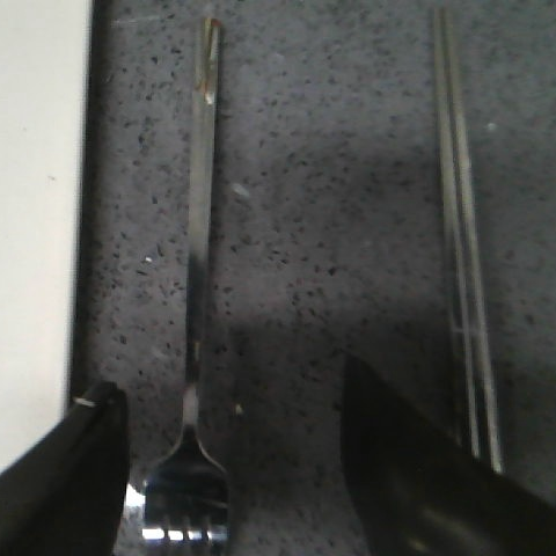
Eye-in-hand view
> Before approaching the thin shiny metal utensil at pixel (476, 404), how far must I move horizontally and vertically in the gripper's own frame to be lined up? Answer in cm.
To center the thin shiny metal utensil at pixel (476, 404) on the tool axis, the gripper moves 7.3 centimetres right and 3.1 centimetres down.
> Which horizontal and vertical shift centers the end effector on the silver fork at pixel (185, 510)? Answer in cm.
Before approaching the silver fork at pixel (185, 510), the arm must first move 1.5 centimetres left and 5.1 centimetres down.
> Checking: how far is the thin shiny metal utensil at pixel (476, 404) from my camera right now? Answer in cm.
In camera coordinates, the thin shiny metal utensil at pixel (476, 404) has a depth of 17.7 centimetres.
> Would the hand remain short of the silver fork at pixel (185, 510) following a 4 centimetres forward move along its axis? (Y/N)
N
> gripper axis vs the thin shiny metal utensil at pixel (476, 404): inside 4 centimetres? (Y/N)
N
